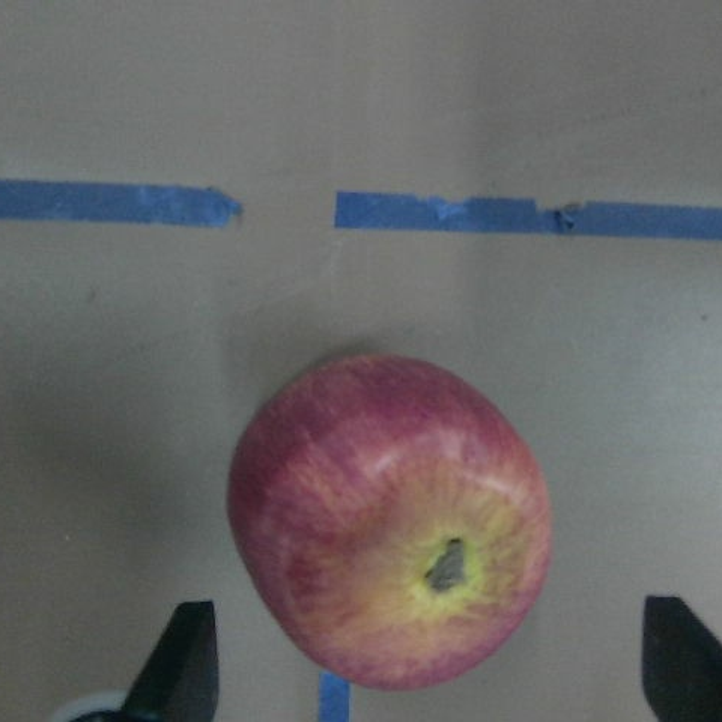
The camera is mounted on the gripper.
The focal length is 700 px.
* **gripper-frame vertical shift to the red apple:** Up by 2.9cm.
* **TCP lateral offset to the red apple:** Left by 0.9cm.
* **the red apple depth (from camera):** 14.6cm.
